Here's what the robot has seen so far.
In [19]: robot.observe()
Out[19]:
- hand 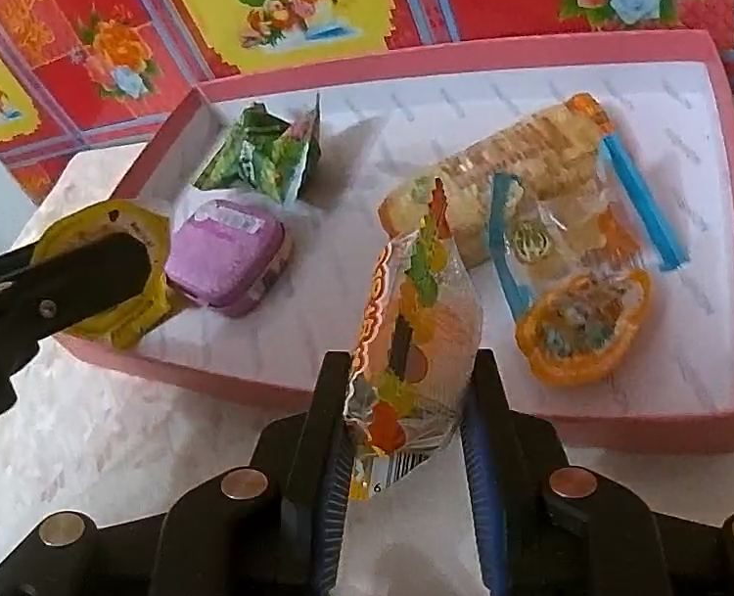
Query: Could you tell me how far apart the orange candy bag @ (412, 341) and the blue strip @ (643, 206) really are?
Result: 13 cm
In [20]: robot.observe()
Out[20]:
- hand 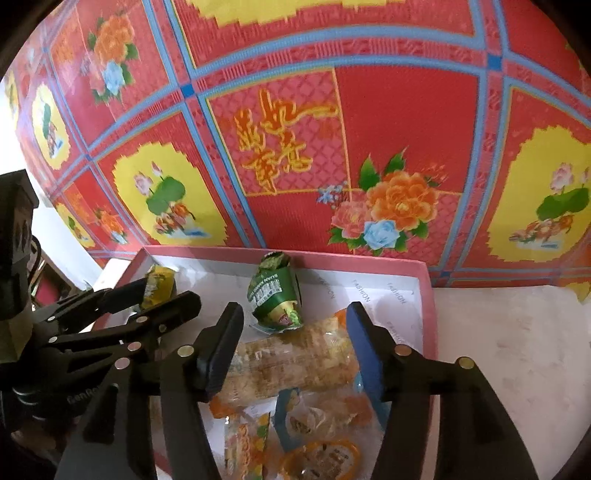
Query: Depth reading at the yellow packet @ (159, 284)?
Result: 15 cm
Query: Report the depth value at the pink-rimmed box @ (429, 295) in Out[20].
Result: 12 cm
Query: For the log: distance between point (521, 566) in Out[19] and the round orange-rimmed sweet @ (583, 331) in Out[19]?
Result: 12 cm
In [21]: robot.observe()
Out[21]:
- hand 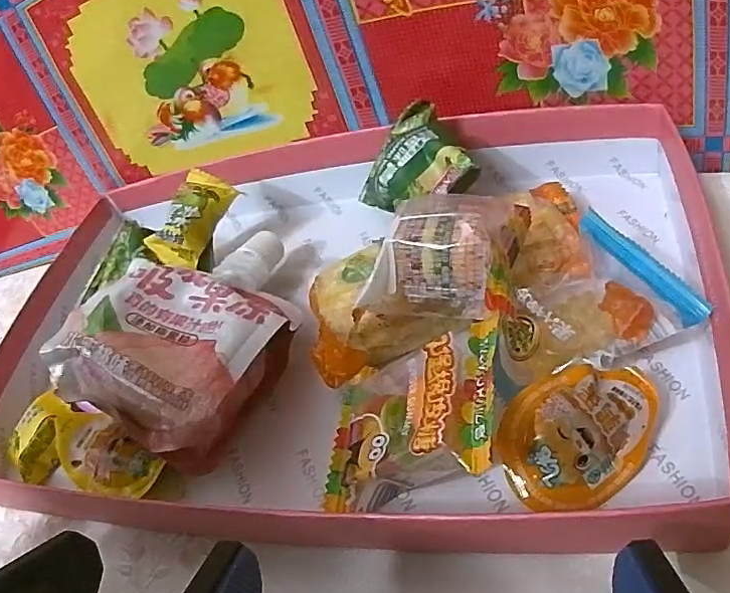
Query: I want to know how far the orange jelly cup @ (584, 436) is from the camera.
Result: 15 cm
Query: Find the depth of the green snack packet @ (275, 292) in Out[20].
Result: 13 cm
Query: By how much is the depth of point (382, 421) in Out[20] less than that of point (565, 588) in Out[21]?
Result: 4 cm
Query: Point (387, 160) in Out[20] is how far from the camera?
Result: 10 cm
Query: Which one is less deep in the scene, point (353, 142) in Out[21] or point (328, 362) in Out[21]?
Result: point (328, 362) in Out[21]
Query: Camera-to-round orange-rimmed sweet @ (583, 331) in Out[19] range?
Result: 17 cm
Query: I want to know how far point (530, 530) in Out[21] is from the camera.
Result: 13 cm
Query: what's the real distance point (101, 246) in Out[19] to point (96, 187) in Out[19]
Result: 24 cm
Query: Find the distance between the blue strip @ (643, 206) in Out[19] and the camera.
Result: 19 cm
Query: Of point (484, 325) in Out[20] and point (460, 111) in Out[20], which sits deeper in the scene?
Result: point (484, 325) in Out[20]
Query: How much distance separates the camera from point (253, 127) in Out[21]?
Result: 28 cm
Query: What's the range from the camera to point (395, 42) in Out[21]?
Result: 23 cm
